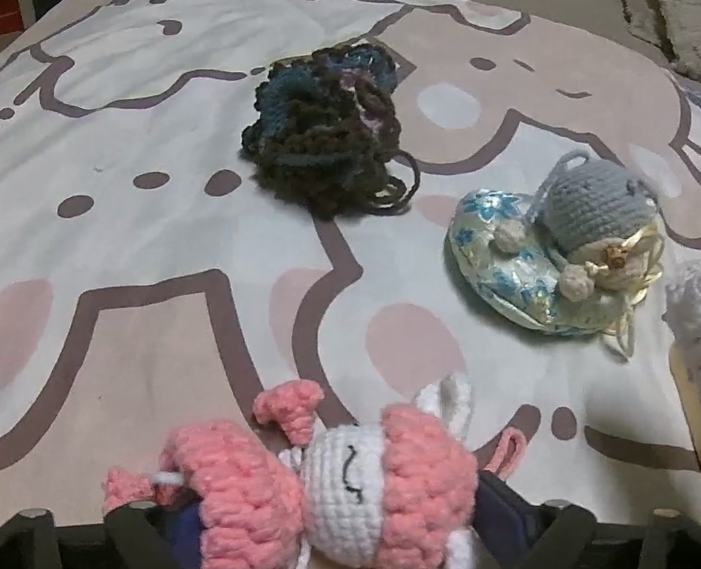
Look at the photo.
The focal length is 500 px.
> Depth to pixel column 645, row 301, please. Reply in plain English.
The range from the camera to pixel column 645, row 301 is 24.6 centimeters.
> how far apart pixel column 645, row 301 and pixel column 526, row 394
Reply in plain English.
The direct distance between pixel column 645, row 301 and pixel column 526, row 394 works out to 11.1 centimeters.
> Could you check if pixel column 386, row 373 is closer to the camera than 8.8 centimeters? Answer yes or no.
no
